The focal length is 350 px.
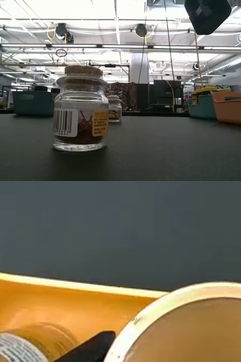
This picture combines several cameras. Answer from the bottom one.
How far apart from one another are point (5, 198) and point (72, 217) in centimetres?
4.6

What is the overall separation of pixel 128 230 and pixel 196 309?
14.7 cm

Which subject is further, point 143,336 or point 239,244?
point 239,244

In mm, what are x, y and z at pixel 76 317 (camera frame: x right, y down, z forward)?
(-27, 30, 229)

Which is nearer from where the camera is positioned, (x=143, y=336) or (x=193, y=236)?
(x=143, y=336)

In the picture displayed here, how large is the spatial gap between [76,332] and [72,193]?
0.296 feet

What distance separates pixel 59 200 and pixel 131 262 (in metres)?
0.063

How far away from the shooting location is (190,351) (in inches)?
3.51

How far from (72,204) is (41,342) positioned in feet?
0.319

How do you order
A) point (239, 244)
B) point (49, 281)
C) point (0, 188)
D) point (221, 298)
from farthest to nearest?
point (0, 188) → point (239, 244) → point (49, 281) → point (221, 298)

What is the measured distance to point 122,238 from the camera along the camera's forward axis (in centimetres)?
23.3

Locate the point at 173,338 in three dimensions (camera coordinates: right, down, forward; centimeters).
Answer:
(1.4, 1.8, 9.0)

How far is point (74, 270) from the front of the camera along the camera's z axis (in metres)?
0.236

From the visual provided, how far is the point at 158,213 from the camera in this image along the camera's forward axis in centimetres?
23.0

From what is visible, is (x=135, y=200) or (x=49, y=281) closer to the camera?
(x=49, y=281)

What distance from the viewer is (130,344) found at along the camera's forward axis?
9.1cm

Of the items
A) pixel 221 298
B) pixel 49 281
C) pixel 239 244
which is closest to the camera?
pixel 221 298

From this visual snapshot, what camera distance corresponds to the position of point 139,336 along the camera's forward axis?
0.300ft

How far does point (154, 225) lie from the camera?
0.230m

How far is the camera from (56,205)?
0.789ft

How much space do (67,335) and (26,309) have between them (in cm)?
3.2

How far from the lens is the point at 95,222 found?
23.6cm

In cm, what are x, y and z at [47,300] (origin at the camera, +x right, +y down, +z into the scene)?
(-4.4, 1.8, 22.5)
